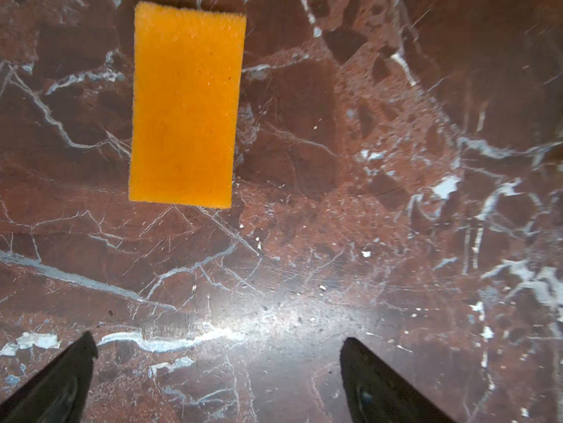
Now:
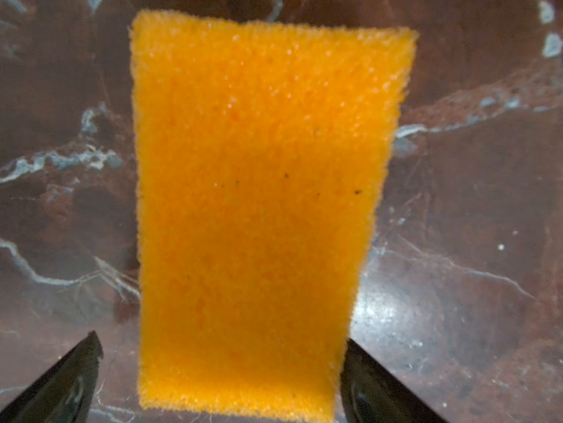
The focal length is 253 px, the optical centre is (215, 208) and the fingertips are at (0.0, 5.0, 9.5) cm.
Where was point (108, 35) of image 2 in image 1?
[122, 17]
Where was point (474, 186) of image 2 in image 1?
[296, 95]
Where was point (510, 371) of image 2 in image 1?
[334, 202]
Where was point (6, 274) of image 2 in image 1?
[53, 141]
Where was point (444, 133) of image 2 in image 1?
[278, 68]
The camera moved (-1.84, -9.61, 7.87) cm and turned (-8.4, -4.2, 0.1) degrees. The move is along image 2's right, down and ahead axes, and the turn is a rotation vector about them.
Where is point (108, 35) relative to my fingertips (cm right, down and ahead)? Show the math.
Match in image 1: (122, 17)
Lens distortion: small, but non-square pixels can throw off triangulation
Estimated depth ~ 8.0 cm
Right of the camera ~ -3.4 cm
Down from the camera ~ -5.1 cm
From the fingertips = (right, down, depth) - fingertips = (-3.4, -5.1, 8.0) - (0.0, 5.0, 9.5) = (-3.4, -10.1, -1.5) cm
Would the fingertips close on that exact spot? no
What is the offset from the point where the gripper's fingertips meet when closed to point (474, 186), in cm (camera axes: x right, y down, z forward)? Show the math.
Match in image 1: (296, 95)
Lens distortion: small
Corrected for the turn = (296, 95) rotated by (8.4, 4.2, -0.1) degrees = (325, 43)
Parallax in x = 325 - 474 = -149 px
Pixels from centre = 325 - 215 = 110 px
Depth = (focal length * move right - pixels from centre * move ahead) / parallax = (253 * (-1.84) - 110 * 7.87) / (-149) = (-465.52 - 865.7) / (-149) = -1331.22 / (-149) = 8.9 cm
Right of the camera = (x - centre x) * depth / focal length = (474 - 215) * 8.9 / 253 = 9.1 cm
Down from the camera = (y - centre y) * depth / focal length = (186 - 208) * 8.9 / 253 = -0.8 cm
From the fingertips = (right, down, depth) - fingertips = (9.1, -0.8, 8.9) - (0.0, 5.0, 9.5) = (9.1, -5.8, -0.6) cm
Would the fingertips close on that exact spot? no
